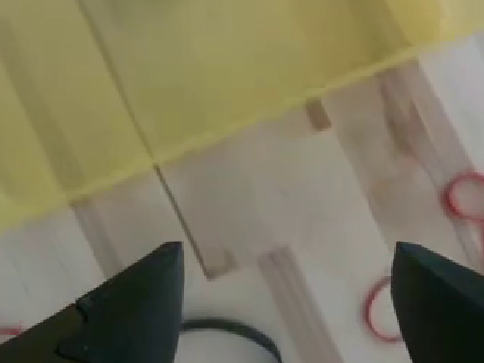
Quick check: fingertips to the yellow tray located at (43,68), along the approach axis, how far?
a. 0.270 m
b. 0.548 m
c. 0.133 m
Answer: c. 0.133 m
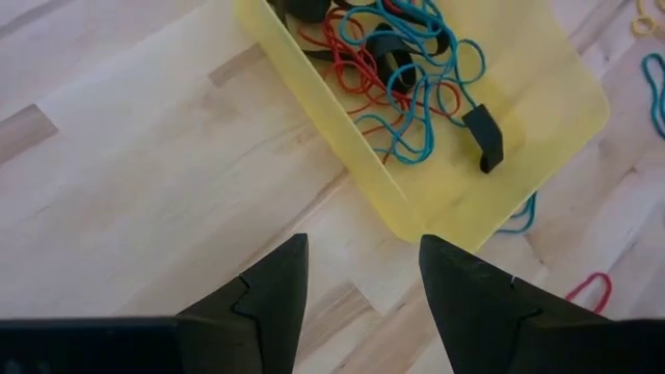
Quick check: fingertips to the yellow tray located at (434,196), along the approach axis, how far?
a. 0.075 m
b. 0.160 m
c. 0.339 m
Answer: b. 0.160 m
